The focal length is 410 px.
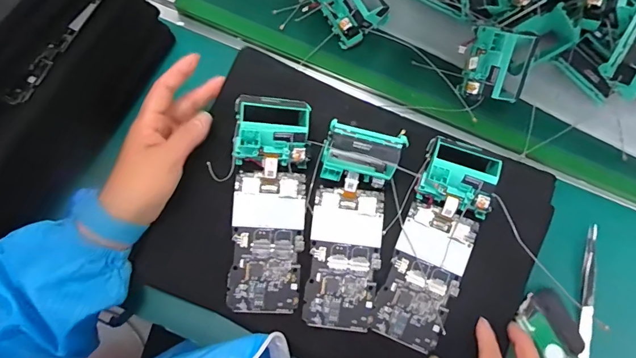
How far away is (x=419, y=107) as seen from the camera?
0.437 meters

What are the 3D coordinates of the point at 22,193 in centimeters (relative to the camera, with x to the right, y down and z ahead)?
(-26.1, 1.3, 36.2)

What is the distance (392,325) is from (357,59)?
0.277m

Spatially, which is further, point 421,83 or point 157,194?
point 421,83

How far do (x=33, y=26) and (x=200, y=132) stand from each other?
0.141 metres

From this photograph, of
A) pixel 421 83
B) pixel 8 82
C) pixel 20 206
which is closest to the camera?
pixel 8 82

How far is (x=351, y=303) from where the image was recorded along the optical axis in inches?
14.86

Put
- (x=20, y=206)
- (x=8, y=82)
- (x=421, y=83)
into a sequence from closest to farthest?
(x=8, y=82)
(x=20, y=206)
(x=421, y=83)

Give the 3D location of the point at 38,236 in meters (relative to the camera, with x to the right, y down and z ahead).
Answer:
(-0.226, 0.047, 0.332)

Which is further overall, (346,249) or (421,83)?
(421,83)

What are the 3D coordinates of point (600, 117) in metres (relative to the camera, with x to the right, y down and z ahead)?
(0.289, -0.063, 0.421)

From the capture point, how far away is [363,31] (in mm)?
446

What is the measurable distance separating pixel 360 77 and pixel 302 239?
0.190 m

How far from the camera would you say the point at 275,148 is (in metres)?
0.378

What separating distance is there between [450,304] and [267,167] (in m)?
0.211

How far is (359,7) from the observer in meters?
0.420

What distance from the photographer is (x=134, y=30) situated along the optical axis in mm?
394

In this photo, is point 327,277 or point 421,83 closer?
point 327,277

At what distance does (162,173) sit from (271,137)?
9.7 centimetres

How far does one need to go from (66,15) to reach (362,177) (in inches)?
11.05

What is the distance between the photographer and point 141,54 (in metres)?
0.421

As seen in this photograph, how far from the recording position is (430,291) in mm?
381

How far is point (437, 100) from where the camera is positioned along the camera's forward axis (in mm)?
439
